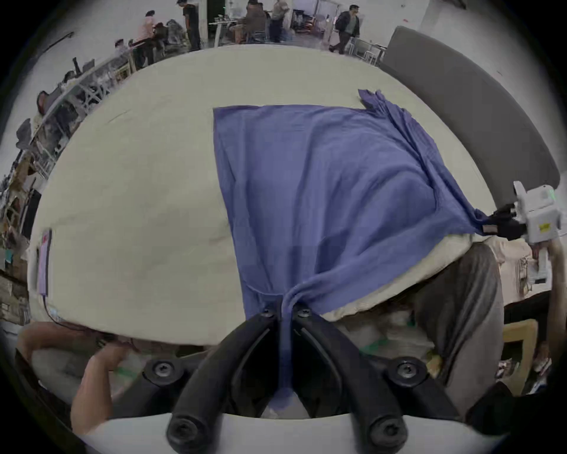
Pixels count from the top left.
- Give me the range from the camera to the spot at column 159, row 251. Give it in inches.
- 6.6 in
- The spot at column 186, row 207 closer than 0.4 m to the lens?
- yes
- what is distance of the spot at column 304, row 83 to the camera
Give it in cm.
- 36.2 cm
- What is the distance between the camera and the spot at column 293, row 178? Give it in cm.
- 22.0 cm
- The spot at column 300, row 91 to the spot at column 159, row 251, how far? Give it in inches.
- 17.7 in
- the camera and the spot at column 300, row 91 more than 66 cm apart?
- no
